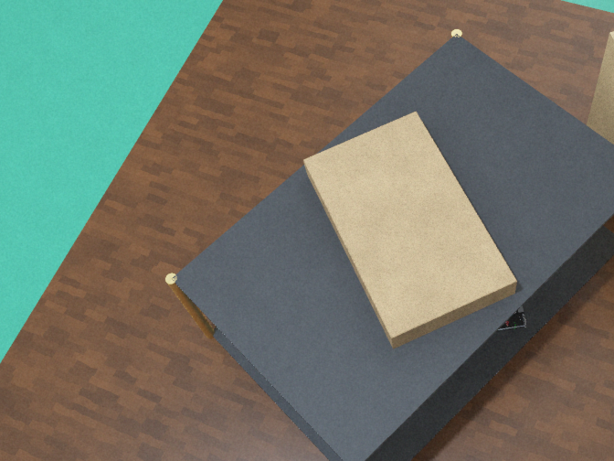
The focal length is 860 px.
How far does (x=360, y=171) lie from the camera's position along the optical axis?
1.011m

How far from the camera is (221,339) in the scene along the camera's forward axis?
3.866 ft

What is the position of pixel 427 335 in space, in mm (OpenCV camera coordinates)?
(133, 116, 944)

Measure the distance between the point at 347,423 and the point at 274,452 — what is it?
0.730 ft

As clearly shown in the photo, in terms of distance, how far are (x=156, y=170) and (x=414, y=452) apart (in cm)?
58.1

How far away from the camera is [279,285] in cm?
99.9

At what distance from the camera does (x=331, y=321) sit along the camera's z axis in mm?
969

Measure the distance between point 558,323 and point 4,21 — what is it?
2.013m

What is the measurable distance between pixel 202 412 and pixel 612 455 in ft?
1.722

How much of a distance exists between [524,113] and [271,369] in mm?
442

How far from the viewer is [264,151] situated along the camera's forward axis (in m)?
1.316

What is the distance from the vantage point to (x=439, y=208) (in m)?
0.973

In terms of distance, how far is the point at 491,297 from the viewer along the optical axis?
93.0 centimetres

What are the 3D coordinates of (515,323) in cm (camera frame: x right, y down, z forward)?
(27.4, 12.2, 111.6)

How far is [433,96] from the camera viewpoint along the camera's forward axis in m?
1.087

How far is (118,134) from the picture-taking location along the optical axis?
7.532 feet

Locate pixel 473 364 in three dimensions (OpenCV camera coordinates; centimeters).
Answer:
(21.7, 17.5, 111.0)
